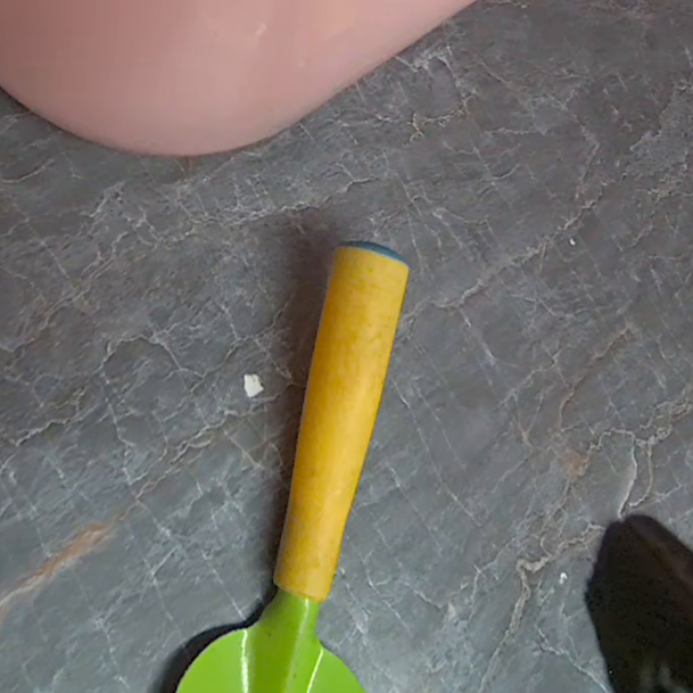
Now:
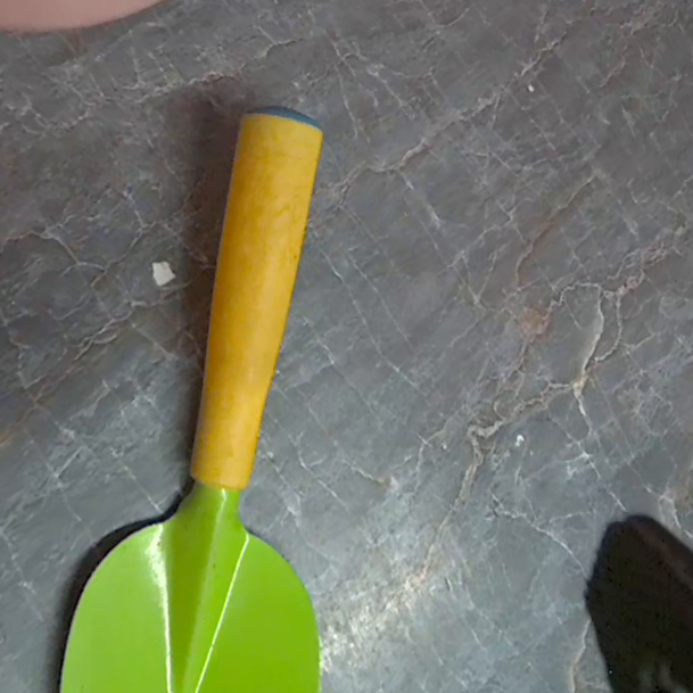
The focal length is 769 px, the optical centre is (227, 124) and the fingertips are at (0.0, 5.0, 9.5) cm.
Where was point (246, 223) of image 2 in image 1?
[341, 346]
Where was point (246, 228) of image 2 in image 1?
[341, 350]
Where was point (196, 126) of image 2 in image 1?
[285, 251]
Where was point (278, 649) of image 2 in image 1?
out of view
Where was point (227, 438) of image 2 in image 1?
[313, 549]
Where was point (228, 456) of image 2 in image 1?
[313, 567]
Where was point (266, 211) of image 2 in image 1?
[360, 336]
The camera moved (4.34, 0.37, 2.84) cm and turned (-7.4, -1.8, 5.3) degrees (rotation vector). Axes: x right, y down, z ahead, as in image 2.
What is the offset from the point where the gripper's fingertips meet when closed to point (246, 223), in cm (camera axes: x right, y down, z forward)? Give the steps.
Same point in image 1: (341, 346)
Lens distortion: small
Without the rotation = (341, 346) rotated by (7.4, 1.8, -5.3) degrees = (377, 231)
Parallax in x = 377 - 246 = 131 px
Pixels from centre = 377 - 227 = 150 px
Depth = (focal length × move right - pixels from centre × move ahead) / parallax = (769 × 4.34 - 150 × 2.84) / 131 = (3337.46 - 426) / 131 = 2911.46 / 131 = 22.2 cm
Right of the camera ≈ 0.6 cm
Down from the camera ≈ 2.7 cm
From the fingertips = (right, down, depth) - fingertips = (0.6, 2.7, 22.2) - (0.0, 5.0, 9.5) = (0.6, -2.3, 12.7) cm
Between the fingers? no
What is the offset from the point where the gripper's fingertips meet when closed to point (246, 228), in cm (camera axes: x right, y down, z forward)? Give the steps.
Same point in image 1: (341, 350)
Lens distortion: small
Without the rotation = (341, 350) rotated by (7.4, 1.8, -5.3) degrees = (378, 234)
Parallax in x = 378 - 246 = 132 px
Pixels from centre = 378 - 227 = 151 px
Depth = (focal length × move right - pixels from centre × move ahead) / parallax = (769 × 4.34 - 151 × 2.84) / 132 = (3337.46 - 428.84) / 132 = 2908.62 / 132 = 22.0 cm
Right of the camera ≈ 0.5 cm
Down from the camera ≈ 2.8 cm
From the fingertips = (right, down, depth) - fingertips = (0.5, 2.8, 22.0) - (0.0, 5.0, 9.5) = (0.5, -2.2, 12.5) cm
Between the fingers? no
